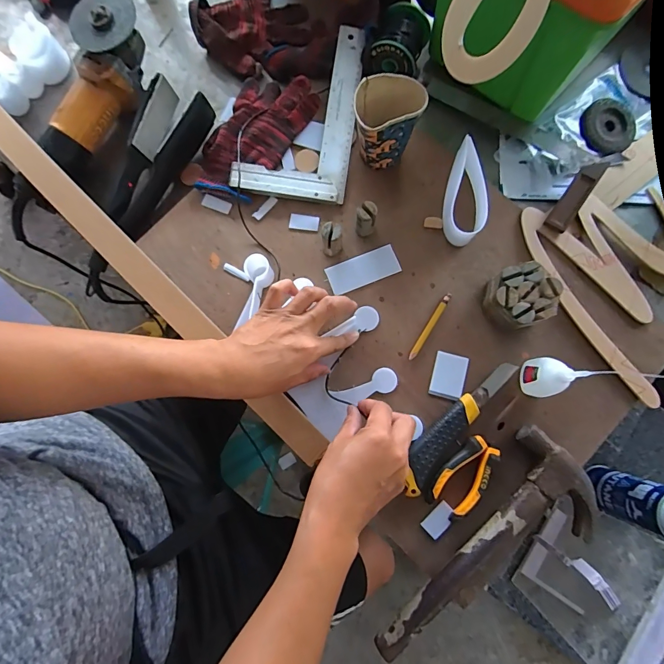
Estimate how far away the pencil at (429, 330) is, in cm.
47.9
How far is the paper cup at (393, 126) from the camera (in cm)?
48.0
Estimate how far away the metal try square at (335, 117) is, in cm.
52.9
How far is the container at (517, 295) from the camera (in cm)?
45.9
